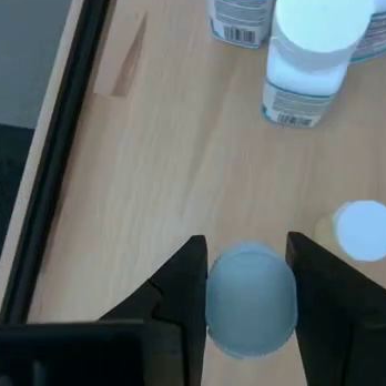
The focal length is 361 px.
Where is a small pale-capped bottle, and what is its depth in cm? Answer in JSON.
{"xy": [251, 299], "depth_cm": 9.2}
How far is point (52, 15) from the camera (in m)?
1.261
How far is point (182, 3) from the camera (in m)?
0.246
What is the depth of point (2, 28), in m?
1.273
